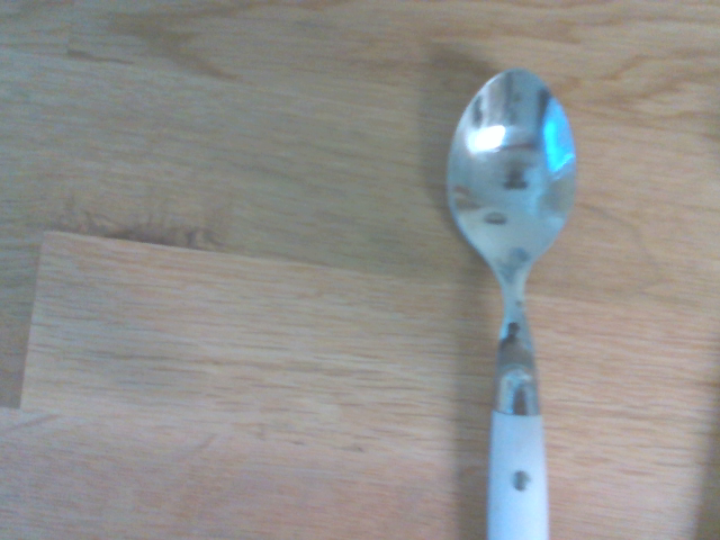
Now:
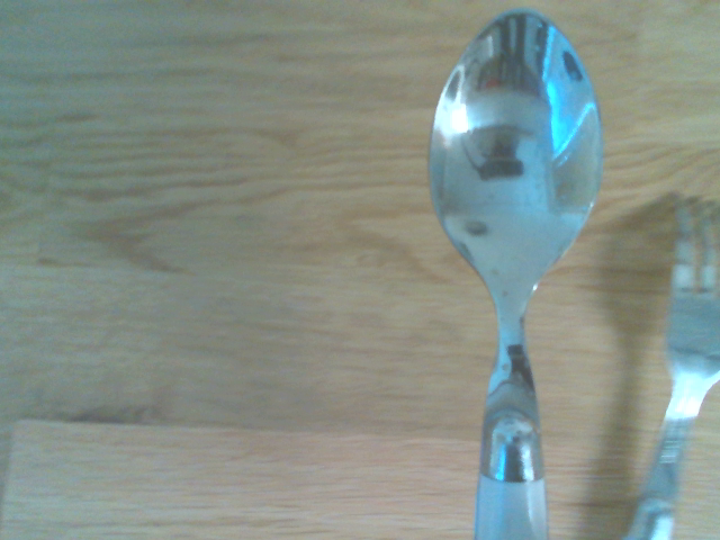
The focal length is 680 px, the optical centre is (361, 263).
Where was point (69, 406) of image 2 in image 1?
[103, 224]
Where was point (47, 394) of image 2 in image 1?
[78, 207]
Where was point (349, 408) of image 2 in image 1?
[435, 254]
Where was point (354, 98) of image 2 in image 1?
out of view
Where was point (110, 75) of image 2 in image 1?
out of view
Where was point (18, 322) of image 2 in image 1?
[46, 118]
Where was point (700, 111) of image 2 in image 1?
out of view
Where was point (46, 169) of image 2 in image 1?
out of view
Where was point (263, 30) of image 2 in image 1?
out of view
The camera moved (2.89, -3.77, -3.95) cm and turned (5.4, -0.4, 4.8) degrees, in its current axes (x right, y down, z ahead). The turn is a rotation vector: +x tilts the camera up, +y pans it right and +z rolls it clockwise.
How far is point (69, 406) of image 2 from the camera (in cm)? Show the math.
Same point in image 1: (103, 224)
Lens distortion: small
Without the rotation = (103, 224) rotated by (-5.4, 0.4, -4.8) degrees = (109, 310)
Parallax in y = 310 - 406 = -96 px
Pixels from centre = 310 - 263 = 47 px
Depth = (focal length × move down - pixels from centre × move ahead) / parallax = (680 × (-3.77) - 47 × (-3.95)) / (-96) = (-2563.6 - (-185.65)) / (-96) = -2377.95 / (-96) = 24.8 cm
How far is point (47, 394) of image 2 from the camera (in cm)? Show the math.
Same point in image 1: (78, 207)
Lens distortion: small
Without the rotation = (78, 207) rotated by (-5.4, 0.4, -4.8) degrees = (83, 295)
Parallax in y = 295 - 394 = -99 px
Pixels from centre = 295 - 263 = 32 px
Depth = (focal length × move down - pixels from centre × move ahead) / parallax = (680 × (-3.77) - 32 × (-3.95)) / (-99) = (-2563.6 - (-126.4)) / (-99) = -2437.2 / (-99) = 24.6 cm
